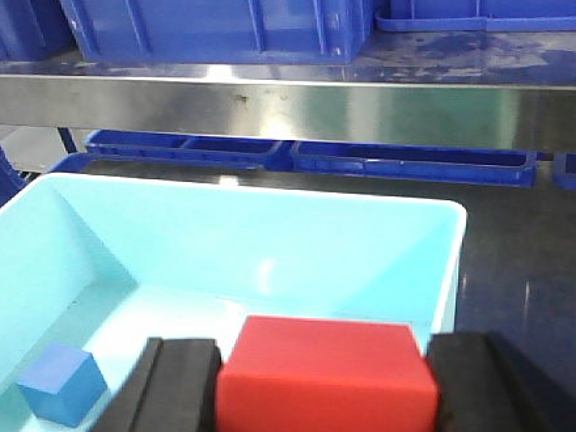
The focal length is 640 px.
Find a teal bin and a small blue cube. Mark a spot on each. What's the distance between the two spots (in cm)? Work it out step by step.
Teal bin: at (296, 208), depth ≈ 42.8 cm
Small blue cube: at (60, 385), depth ≈ 40.1 cm
Offset in the image plane ≈ 18.1 cm
Depth offset = 42.8 − 40.1 = 2.7 cm
Distance = √(offset in the image plane² + depth offset²) = √(18.1² + 2.7²) = 18.3 cm
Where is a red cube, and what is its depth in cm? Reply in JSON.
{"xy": [327, 422], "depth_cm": 9.6}
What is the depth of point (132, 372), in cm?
9.9
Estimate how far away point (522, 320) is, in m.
0.451
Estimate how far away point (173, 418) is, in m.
0.086
